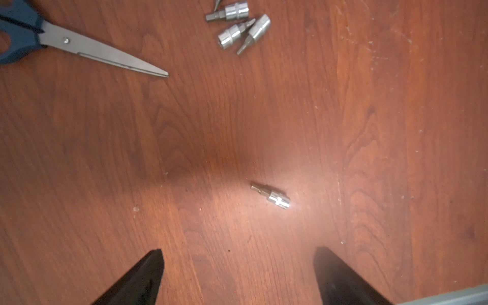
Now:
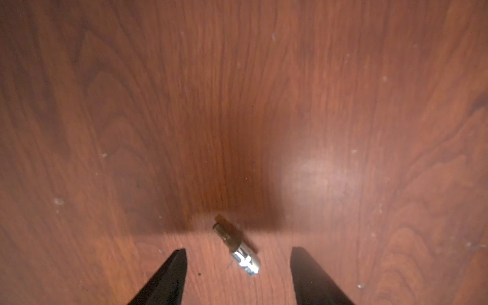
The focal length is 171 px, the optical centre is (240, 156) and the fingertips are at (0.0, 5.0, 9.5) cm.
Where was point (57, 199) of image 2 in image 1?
[135, 208]
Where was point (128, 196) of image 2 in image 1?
[180, 198]
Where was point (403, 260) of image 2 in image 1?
[364, 216]
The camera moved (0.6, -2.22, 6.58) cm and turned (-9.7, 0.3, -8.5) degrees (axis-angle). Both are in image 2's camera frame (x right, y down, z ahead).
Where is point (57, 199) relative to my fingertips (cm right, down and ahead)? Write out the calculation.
Same point in image 1: (135, 208)
Lens distortion: small
With the camera's turn undone = (135, 208) rotated by (9.7, -0.3, 8.5) degrees = (133, 162)
Parallax in x = 133 - 57 = 76 px
Pixels from centre = 133 - 240 = -107 px
Depth = (focal length * move right - pixels from centre * move ahead) / parallax = (171 * 0.6 - (-107) * 6.58) / 76 = (102.6 - (-704.06)) / 76 = 806.66 / 76 = 10.6 cm
Right of the camera ~ -11.4 cm
Down from the camera ~ 2.5 cm
From the fingertips = (right, down, depth) - fingertips = (-11.4, 2.5, 10.6) - (0.0, 5.0, 9.5) = (-11.4, -2.5, 1.1) cm
Between the fingers? no
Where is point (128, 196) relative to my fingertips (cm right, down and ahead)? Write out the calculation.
Same point in image 1: (180, 198)
Lens distortion: small
With the camera's turn undone = (180, 198) rotated by (9.7, -0.3, 8.5) degrees = (177, 159)
Parallax in x = 177 - 128 = 49 px
Pixels from centre = 177 - 240 = -63 px
Depth = (focal length * move right - pixels from centre * move ahead) / parallax = (171 * 0.6 - (-63) * 6.58) / 49 = (102.6 - (-414.54)) / 49 = 517.14 / 49 = 10.6 cm
Right of the camera ~ -7.0 cm
Down from the camera ~ 2.3 cm
From the fingertips = (right, down, depth) - fingertips = (-7.0, 2.3, 10.6) - (0.0, 5.0, 9.5) = (-7.0, -2.7, 1.1) cm
Between the fingers? no
